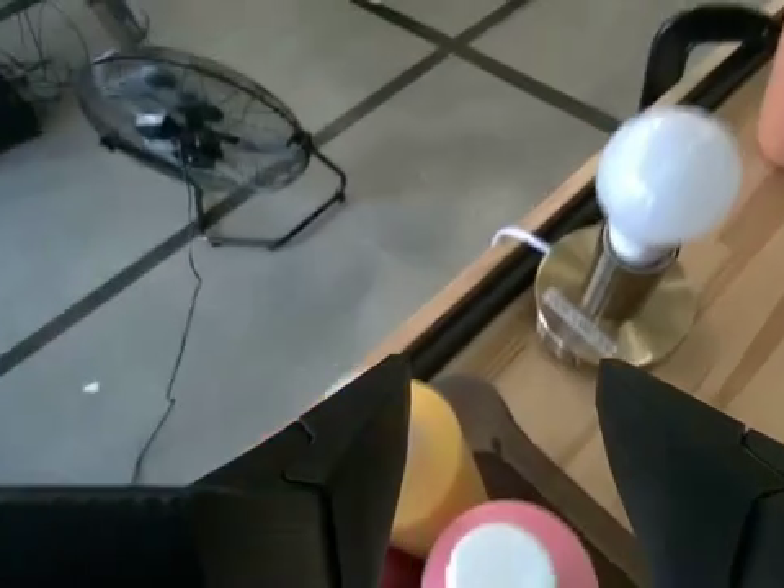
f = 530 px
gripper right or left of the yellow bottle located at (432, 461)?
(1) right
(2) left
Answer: 1
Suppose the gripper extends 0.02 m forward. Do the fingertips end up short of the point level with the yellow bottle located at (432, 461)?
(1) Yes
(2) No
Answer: 1
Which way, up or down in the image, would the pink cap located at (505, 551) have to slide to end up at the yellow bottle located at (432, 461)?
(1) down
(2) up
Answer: 2
